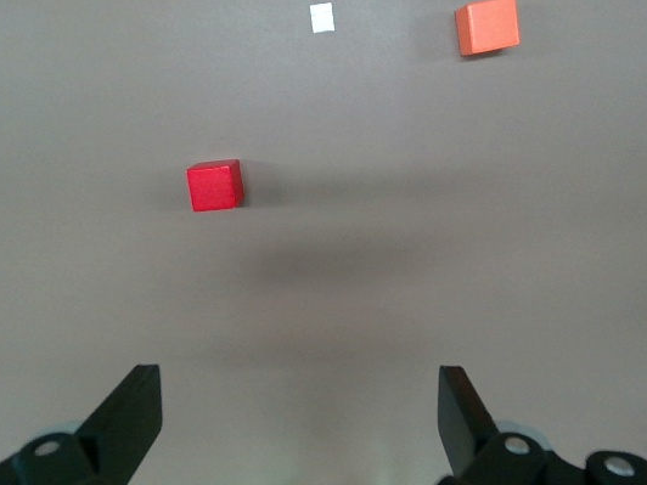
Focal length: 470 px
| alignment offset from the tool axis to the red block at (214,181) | Left: 12cm and up: 5cm |
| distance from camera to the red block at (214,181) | 51cm |
